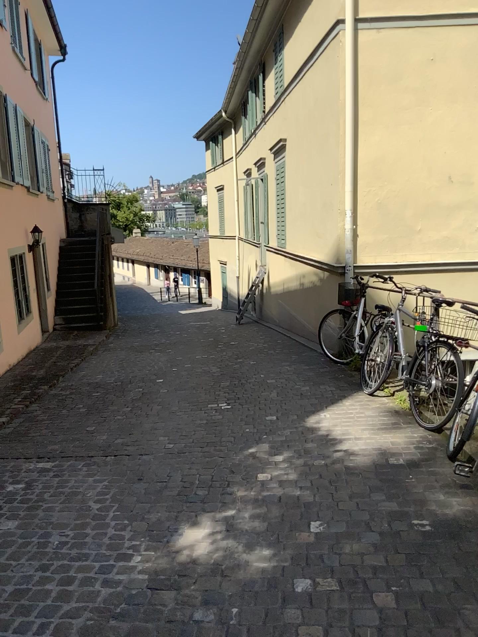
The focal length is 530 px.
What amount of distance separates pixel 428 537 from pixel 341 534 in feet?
1.37

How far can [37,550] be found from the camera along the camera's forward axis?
8.80ft

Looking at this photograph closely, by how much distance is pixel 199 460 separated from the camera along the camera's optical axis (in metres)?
3.77

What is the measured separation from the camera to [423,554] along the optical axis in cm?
244

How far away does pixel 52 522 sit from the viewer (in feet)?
9.71

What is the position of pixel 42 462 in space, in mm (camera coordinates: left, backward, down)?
(1461, -3920, 1081)

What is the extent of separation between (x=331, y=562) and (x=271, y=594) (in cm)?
35

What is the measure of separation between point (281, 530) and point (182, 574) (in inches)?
23.2

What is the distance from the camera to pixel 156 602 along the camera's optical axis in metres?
2.21

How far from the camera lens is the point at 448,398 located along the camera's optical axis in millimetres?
4406

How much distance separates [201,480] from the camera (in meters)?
3.42

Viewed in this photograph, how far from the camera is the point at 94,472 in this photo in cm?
366

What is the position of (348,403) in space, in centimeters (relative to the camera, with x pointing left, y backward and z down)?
(-102, -498, 81)

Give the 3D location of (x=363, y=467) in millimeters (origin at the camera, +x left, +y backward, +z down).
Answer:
(-802, -3445, 982)

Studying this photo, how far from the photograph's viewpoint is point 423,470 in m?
3.35

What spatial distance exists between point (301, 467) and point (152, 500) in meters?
1.00
